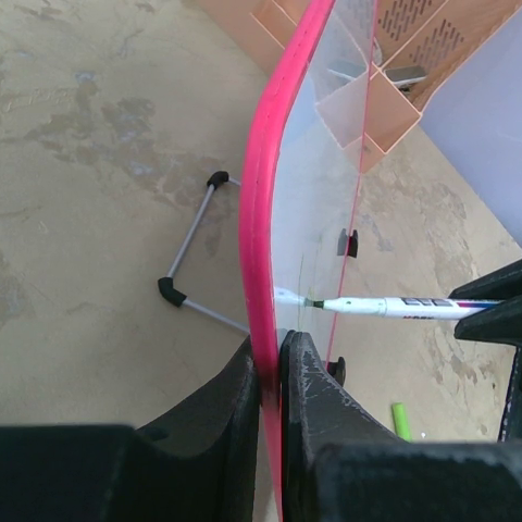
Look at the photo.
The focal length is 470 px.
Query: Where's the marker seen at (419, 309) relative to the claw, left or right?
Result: right
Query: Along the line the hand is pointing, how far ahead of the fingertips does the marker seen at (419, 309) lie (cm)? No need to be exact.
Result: approximately 6 centimetres
